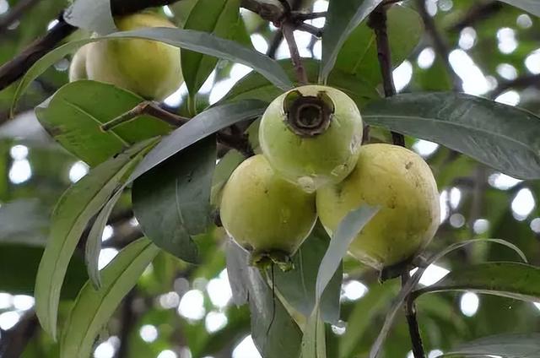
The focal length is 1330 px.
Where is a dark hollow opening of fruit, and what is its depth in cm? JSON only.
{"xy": [309, 113], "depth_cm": 45.5}
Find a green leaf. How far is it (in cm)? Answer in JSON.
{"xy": [174, 40], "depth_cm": 50.6}
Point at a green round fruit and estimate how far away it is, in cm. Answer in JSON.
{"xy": [394, 201], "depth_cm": 47.5}
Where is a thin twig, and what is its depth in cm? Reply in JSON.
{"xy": [385, 60], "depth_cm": 57.0}
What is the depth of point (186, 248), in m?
0.492
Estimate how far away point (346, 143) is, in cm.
45.7
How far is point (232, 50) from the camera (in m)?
0.510
